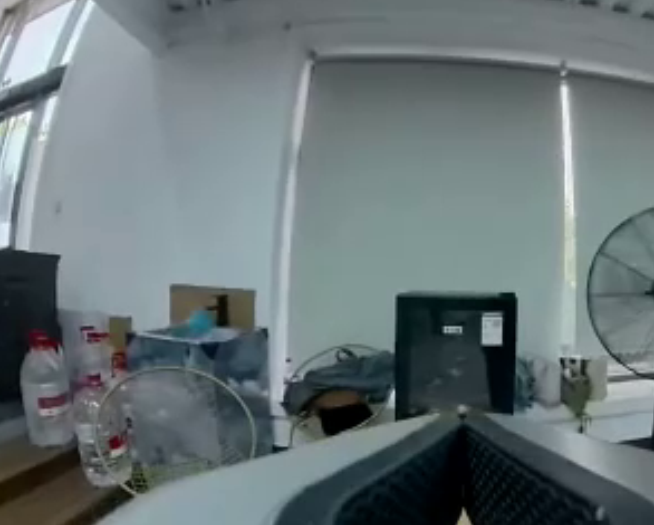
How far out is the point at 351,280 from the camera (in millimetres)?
2064

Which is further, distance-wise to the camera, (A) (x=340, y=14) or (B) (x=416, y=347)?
(A) (x=340, y=14)

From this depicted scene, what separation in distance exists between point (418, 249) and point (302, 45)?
5.200 feet

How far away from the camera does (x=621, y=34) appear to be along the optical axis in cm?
136.0

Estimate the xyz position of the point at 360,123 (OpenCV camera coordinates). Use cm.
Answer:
(18.0, -89.8, 212.0)

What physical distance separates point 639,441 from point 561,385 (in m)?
0.699

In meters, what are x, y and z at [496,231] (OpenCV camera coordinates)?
(1.000, -0.190, 1.833)

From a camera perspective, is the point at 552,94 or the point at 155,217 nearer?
the point at 552,94

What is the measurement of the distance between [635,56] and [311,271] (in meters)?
2.652

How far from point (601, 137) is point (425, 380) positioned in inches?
79.46

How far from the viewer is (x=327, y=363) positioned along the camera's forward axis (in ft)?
6.484

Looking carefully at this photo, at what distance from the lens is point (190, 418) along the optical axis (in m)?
1.504

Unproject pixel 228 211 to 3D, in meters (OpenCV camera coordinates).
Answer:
(-0.598, -0.302, 2.124)

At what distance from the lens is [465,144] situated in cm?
191.4

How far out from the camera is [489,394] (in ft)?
3.077

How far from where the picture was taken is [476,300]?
964mm

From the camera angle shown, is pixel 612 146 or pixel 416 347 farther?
pixel 612 146

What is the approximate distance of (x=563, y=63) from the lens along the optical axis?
5.517 ft

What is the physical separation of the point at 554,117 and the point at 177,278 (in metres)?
2.653

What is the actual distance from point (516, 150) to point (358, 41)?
4.259 ft

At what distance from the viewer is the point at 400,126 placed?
2042mm
